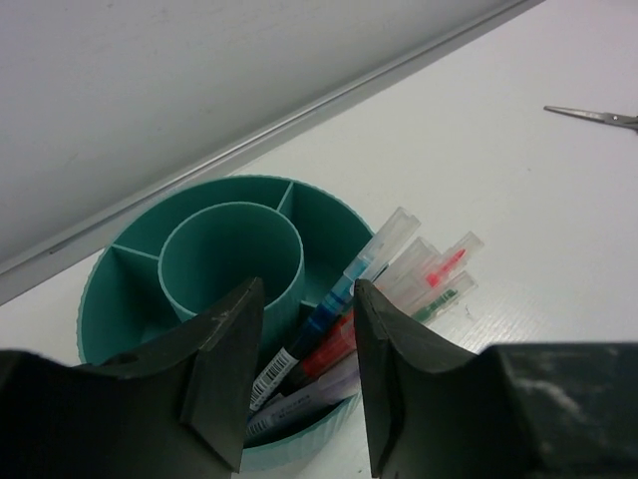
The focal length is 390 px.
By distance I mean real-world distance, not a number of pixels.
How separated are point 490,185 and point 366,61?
0.260 m

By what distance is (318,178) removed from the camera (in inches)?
14.39

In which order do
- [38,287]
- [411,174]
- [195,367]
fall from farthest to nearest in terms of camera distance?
[411,174], [38,287], [195,367]

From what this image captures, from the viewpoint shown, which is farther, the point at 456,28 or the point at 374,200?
the point at 456,28

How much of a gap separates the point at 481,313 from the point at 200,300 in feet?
0.651

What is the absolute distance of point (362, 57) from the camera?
0.506m

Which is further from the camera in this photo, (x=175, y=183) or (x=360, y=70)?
(x=360, y=70)

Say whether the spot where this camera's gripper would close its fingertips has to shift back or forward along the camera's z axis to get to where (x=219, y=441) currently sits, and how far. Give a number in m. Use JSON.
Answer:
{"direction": "back", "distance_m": 0.061}

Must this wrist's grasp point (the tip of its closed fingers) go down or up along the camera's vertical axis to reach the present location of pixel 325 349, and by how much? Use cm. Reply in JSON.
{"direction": "down", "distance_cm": 2.8}

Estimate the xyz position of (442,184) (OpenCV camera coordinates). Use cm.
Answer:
(11.2, -5.6, 36.3)

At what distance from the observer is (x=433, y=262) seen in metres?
0.157

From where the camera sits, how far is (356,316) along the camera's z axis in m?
0.130

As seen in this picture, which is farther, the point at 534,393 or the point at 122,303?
the point at 122,303

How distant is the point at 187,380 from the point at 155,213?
169 mm

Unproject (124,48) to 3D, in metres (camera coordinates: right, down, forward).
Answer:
(-0.159, -0.158, 0.310)

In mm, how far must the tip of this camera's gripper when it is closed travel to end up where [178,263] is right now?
68

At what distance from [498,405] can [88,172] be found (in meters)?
0.397

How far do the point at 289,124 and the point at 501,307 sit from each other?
297 millimetres

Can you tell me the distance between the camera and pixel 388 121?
1.372 feet

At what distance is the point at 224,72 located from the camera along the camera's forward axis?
38.5 centimetres

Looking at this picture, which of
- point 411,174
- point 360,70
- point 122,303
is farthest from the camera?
point 360,70

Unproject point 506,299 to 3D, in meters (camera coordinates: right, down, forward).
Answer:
(0.139, 0.042, 0.292)

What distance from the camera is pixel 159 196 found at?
1.230ft

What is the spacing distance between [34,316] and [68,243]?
8.2 centimetres

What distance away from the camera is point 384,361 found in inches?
2.96

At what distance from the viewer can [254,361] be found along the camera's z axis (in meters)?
0.132

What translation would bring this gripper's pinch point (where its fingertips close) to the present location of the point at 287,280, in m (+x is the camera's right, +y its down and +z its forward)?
(-0.013, 0.003, 0.060)
